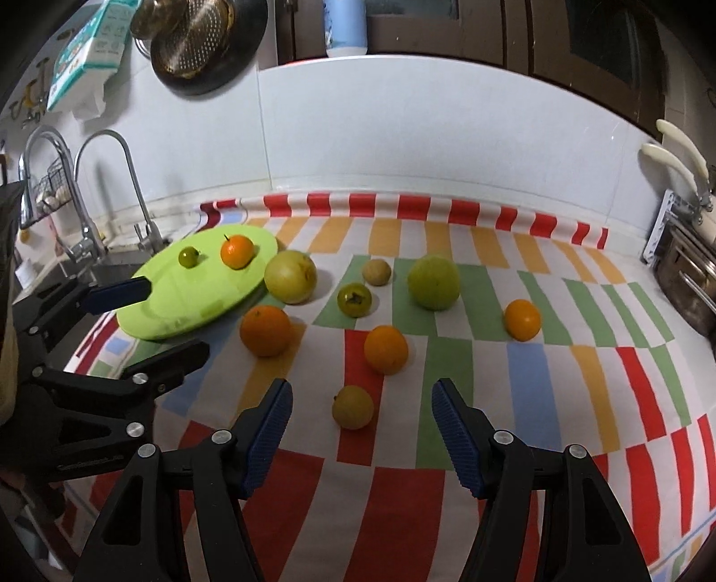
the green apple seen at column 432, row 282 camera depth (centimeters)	22.7
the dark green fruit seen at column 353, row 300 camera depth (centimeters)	22.9
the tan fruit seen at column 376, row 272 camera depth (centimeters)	26.5
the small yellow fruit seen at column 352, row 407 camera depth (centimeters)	15.8
